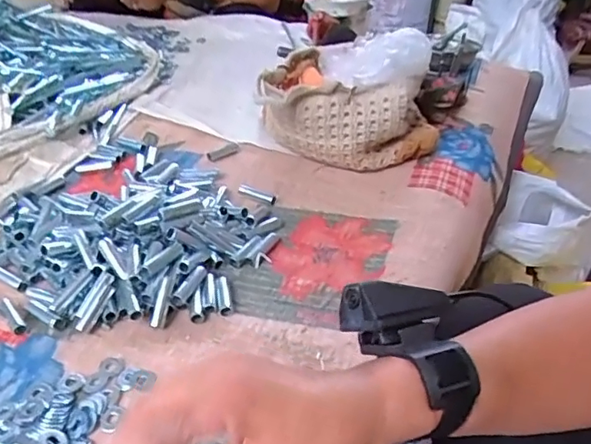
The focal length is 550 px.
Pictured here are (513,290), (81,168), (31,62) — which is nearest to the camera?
(513,290)

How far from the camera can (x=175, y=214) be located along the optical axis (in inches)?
20.47

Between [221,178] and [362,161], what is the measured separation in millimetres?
162

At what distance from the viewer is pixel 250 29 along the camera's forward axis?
104.9cm

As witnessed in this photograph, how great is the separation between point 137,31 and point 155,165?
17.71 inches

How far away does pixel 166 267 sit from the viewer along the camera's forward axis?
0.49m

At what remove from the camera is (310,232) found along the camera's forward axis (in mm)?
559

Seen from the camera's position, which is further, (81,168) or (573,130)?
(573,130)

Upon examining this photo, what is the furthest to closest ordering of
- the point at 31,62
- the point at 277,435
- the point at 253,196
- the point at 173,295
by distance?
1. the point at 31,62
2. the point at 253,196
3. the point at 173,295
4. the point at 277,435

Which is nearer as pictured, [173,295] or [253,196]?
[173,295]

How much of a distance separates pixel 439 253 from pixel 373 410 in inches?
11.18

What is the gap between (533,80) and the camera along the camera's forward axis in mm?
958

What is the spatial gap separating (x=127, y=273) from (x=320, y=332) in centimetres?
17.6

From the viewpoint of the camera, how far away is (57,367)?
0.42 m

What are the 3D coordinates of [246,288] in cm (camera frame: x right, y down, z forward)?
(-4.5, 6.1, 49.9)

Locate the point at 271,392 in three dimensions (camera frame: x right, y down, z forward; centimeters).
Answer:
(-1.2, 8.2, 26.1)

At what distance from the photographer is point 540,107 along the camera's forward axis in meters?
1.35

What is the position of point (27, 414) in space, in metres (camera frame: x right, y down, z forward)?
(-0.187, 0.134, 0.378)

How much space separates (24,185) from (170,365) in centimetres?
33.6

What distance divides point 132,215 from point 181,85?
405mm

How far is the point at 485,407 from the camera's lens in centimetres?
31.0

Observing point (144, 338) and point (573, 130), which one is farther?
point (573, 130)

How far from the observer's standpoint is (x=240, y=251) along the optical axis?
0.53 meters
